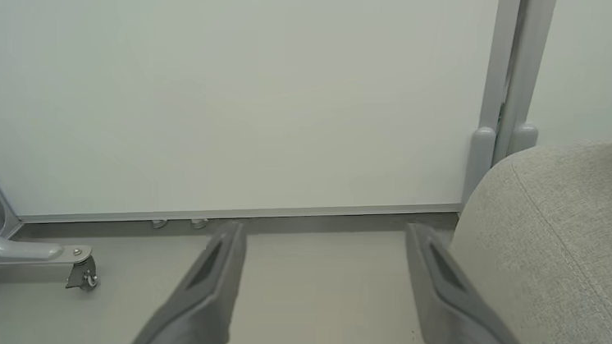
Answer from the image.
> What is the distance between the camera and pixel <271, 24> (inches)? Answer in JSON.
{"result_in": 25.4}
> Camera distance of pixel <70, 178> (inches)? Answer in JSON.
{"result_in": 32.1}
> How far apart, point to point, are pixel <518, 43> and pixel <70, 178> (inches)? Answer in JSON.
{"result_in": 33.2}
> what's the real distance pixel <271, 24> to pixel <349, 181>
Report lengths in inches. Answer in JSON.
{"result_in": 11.7}
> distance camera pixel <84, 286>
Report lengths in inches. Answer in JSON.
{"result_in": 29.5}
